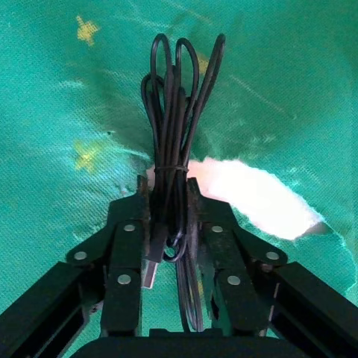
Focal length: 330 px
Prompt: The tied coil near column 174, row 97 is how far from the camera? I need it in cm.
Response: Approximately 16.1 cm

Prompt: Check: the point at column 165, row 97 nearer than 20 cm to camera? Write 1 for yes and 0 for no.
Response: 1

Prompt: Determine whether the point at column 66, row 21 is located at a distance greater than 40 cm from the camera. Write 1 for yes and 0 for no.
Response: 0

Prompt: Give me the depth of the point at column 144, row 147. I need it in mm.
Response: Approximately 166 mm

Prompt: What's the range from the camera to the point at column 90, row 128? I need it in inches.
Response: Approximately 6.3 in

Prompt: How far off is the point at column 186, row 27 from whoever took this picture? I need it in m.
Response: Approximately 0.181 m

